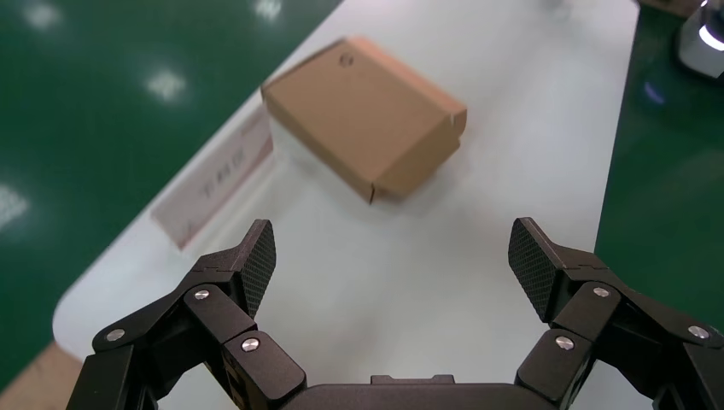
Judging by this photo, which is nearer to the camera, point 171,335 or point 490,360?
point 171,335

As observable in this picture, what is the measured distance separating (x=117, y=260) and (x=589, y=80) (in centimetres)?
85.9

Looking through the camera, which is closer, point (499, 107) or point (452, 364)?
point (452, 364)

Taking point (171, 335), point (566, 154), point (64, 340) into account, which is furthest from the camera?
point (566, 154)

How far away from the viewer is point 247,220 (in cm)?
52.6

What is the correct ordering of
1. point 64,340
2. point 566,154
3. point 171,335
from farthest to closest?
point 566,154 → point 64,340 → point 171,335

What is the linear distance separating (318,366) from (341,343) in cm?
3.6

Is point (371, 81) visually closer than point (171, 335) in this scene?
No

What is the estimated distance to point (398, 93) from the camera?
0.56 meters

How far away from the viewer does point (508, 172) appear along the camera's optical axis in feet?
1.95

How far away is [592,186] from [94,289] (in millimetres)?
731

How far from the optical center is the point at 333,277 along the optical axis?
1.617ft

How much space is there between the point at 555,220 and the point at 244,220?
45.8cm

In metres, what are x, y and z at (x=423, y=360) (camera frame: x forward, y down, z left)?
(0.452, 0.184, -0.074)

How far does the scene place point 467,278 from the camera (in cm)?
50.5

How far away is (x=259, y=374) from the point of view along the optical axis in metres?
0.08

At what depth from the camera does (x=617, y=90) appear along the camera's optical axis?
2.322ft

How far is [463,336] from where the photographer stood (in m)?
0.47

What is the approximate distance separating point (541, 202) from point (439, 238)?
0.588 feet

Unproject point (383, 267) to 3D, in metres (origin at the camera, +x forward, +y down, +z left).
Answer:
(0.504, 0.079, -0.028)

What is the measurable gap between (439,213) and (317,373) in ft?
0.91

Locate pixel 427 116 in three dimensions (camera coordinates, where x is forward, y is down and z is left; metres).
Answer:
(0.544, -0.136, -0.094)

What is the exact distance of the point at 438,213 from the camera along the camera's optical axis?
1.806 feet
